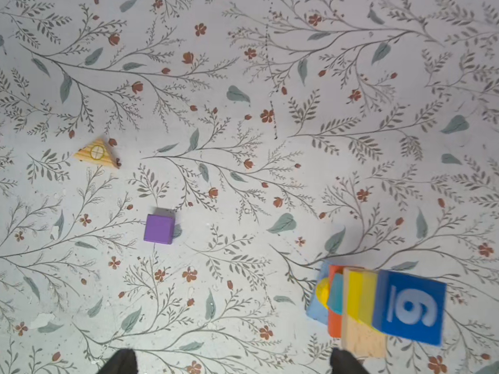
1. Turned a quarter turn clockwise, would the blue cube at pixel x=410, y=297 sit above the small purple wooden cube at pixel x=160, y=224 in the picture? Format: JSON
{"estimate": "no"}
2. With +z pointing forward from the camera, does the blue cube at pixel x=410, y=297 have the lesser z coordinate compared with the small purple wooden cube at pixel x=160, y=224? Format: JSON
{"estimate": "yes"}
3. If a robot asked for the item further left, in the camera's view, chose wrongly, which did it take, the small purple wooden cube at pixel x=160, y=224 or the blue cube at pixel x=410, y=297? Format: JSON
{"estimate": "the blue cube"}
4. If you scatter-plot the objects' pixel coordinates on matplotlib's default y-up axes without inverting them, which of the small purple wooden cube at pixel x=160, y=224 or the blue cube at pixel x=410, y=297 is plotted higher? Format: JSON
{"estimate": "the blue cube"}
